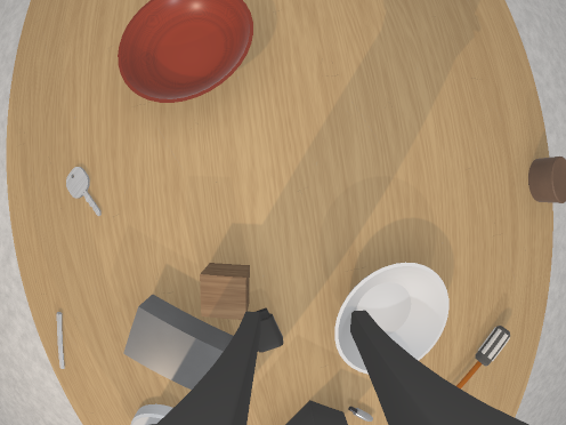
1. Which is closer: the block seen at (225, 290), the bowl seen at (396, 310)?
block
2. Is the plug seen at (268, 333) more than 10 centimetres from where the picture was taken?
yes
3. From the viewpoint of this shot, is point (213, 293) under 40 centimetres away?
yes
